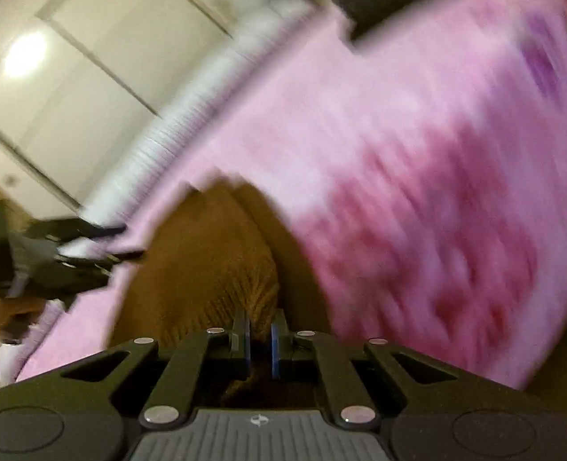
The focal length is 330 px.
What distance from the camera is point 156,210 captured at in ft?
2.546

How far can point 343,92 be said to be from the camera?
1.260 feet

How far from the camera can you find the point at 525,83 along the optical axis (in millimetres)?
201

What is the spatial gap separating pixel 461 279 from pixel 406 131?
0.117 meters

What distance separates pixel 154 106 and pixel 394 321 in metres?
2.310

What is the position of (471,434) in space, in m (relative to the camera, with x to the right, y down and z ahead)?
(0.035, 0.036, 0.045)

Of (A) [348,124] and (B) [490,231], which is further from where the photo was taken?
(A) [348,124]

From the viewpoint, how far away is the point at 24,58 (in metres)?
1.573

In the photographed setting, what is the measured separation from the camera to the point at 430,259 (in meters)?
0.201

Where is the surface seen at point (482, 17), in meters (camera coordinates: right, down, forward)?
(0.214, -0.227, 0.248)

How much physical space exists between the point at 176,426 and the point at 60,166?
2494 mm

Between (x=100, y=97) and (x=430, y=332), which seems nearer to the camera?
(x=430, y=332)

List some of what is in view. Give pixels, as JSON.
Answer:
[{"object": "brown garment", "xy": [202, 262]}]

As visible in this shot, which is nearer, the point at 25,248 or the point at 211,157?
the point at 25,248

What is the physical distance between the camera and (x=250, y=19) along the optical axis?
1082mm

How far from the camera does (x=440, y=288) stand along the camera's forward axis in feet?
0.689

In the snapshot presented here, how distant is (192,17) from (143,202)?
1.759 m

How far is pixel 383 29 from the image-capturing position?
1.466ft
